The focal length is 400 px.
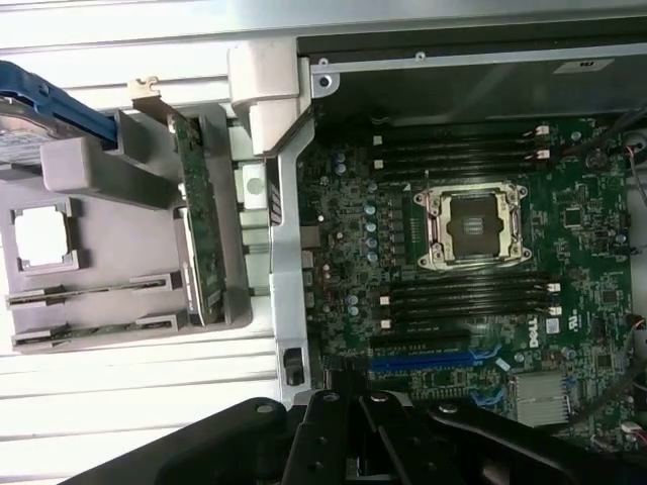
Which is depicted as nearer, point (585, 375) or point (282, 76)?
point (282, 76)

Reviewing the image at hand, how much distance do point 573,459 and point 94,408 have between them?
0.410 metres

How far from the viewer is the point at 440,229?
0.352 metres

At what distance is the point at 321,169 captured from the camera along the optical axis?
0.354 meters

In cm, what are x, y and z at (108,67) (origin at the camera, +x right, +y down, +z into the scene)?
(-20.1, -16.9, 37.0)

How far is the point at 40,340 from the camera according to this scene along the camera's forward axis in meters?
0.345

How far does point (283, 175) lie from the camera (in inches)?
8.62

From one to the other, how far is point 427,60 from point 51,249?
34.2cm

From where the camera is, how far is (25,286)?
360 mm

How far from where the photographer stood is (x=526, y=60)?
0.216 metres

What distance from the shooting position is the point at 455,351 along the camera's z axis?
0.358 m

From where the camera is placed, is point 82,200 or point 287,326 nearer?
point 287,326

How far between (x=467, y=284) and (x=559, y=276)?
0.086 metres

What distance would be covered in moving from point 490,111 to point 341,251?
17.2 cm

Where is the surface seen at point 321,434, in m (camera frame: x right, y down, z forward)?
(0.000, 0.041, 0.087)

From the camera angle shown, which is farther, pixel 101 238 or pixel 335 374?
pixel 101 238

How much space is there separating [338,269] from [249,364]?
0.124 meters

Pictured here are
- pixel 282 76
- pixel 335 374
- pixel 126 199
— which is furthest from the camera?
pixel 126 199

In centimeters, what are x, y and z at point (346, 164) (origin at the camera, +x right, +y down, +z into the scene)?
(2.1, -7.4, 35.3)

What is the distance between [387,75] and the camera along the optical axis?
219 millimetres

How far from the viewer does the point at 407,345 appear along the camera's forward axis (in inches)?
14.05

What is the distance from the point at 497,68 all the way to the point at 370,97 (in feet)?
0.267

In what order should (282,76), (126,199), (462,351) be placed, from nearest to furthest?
1. (282,76)
2. (126,199)
3. (462,351)
